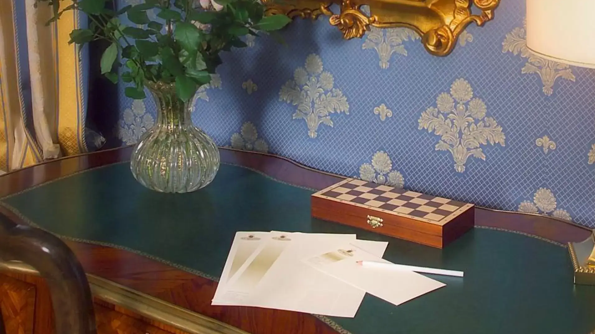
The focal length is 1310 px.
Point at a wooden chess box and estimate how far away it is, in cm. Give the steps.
Position in the image: (394, 211)
Edges: (312, 198), (472, 226)
Apparent size = √((472 - 312)² + (226 - 198)²) = 162 px
Real size ≈ 24.9 cm
Depth = focal length · real size / apparent size = 1310 · 24.9 / 162 = 201.4 cm
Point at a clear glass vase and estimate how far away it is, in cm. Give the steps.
Position in the image: (174, 147)
Edges: (163, 83), (181, 192)
Apparent size = √((181 - 163)² + (192 - 83)²) = 110 px
Real size ≈ 18.2 cm
Depth = focal length · real size / apparent size = 1310 · 18.2 / 110 = 216.7 cm
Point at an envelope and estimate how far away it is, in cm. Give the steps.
Position in the image: (371, 277)
Edges: (306, 258), (444, 286)
Apparent size = √((444 - 306)² + (286 - 258)²) = 141 px
Real size ≈ 19.6 cm
Depth = focal length · real size / apparent size = 1310 · 19.6 / 141 = 182.1 cm
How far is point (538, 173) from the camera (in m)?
2.072
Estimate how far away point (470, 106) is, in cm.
212.8
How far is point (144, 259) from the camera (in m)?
1.878
